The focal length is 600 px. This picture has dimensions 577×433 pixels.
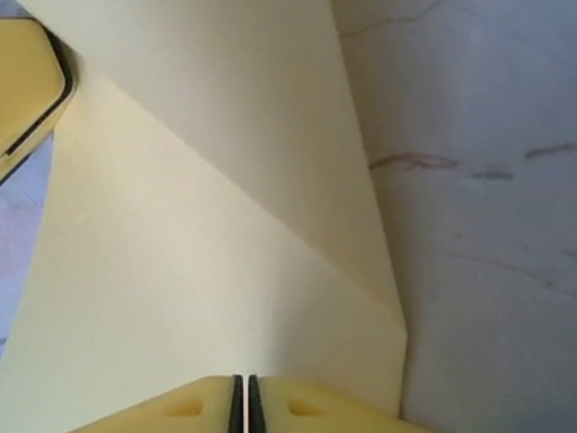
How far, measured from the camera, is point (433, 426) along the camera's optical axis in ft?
0.246

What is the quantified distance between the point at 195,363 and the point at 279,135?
5.7cm

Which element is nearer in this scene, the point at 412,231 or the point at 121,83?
the point at 412,231

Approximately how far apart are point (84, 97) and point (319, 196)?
2.49 inches

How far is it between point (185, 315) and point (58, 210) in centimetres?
4.8

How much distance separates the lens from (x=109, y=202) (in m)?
0.116

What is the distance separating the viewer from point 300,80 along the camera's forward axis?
6.6 centimetres

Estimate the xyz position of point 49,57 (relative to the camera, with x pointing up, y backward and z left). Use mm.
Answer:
(30, -108, 45)

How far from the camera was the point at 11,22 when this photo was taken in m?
0.103

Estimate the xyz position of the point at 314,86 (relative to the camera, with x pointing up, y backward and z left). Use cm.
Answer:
(1.4, -6.5, -0.3)

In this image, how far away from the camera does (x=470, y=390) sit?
6.8 centimetres

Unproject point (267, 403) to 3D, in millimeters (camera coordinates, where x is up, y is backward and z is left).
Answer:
(-24, -80, 3)

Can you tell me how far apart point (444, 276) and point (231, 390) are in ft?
0.119

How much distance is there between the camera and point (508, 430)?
66mm

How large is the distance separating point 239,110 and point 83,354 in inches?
3.90

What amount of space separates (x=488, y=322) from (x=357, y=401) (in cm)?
2.7

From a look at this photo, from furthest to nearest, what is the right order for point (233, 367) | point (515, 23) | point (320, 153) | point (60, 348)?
1. point (60, 348)
2. point (233, 367)
3. point (320, 153)
4. point (515, 23)

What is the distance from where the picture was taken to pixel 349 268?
7.3 cm

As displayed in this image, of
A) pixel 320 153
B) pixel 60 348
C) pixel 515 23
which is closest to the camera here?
pixel 515 23

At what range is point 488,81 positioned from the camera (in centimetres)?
5.2

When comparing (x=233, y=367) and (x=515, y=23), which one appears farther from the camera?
(x=233, y=367)

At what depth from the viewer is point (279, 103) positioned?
6.9cm

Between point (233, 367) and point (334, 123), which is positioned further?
point (233, 367)
